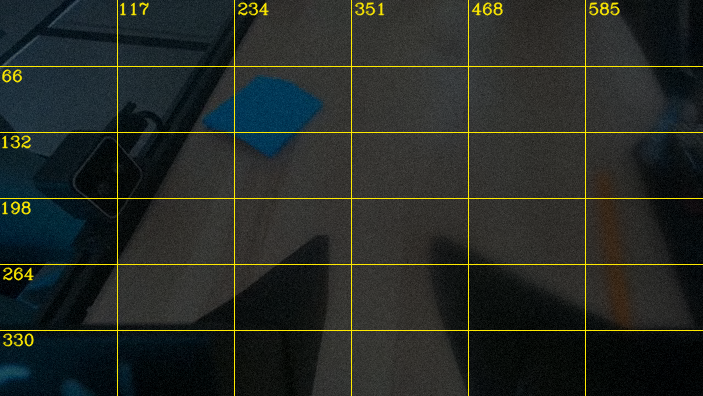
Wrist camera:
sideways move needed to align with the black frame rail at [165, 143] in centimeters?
Something like 16.1 cm left.
